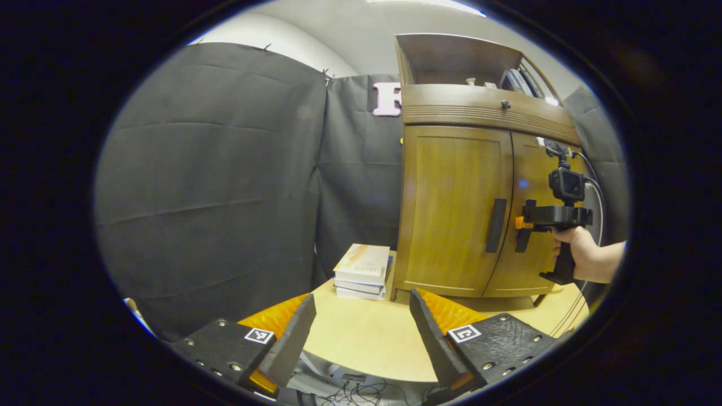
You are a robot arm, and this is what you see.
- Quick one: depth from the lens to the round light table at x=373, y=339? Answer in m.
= 0.383
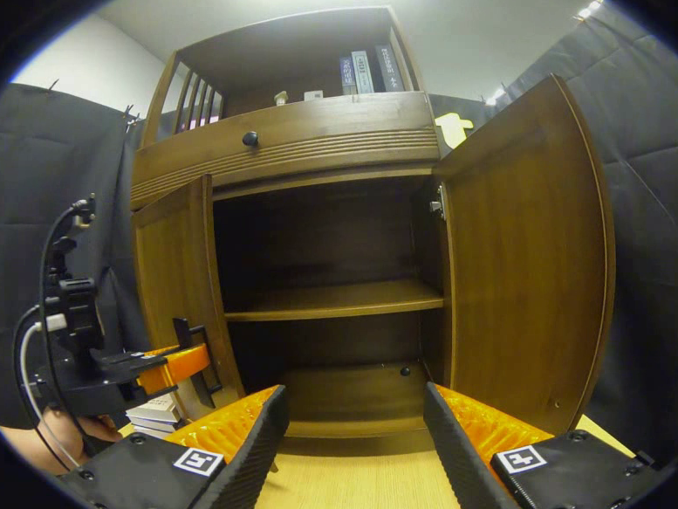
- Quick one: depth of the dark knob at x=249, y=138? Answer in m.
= 0.402
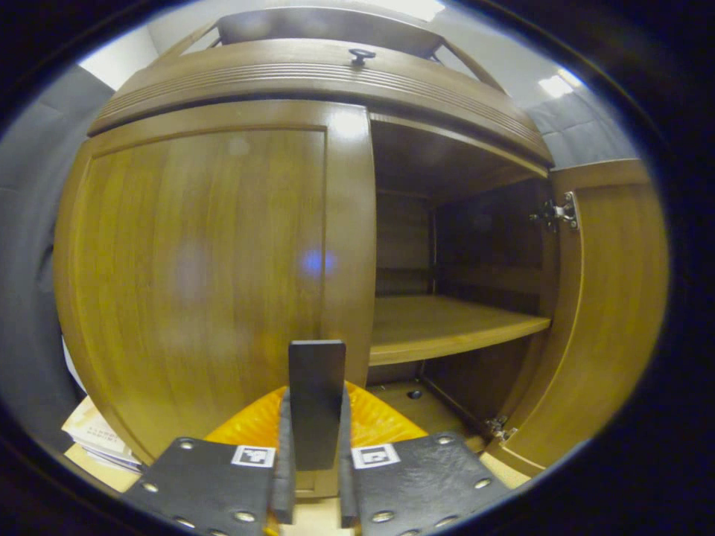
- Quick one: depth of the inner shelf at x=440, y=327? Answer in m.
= 0.262
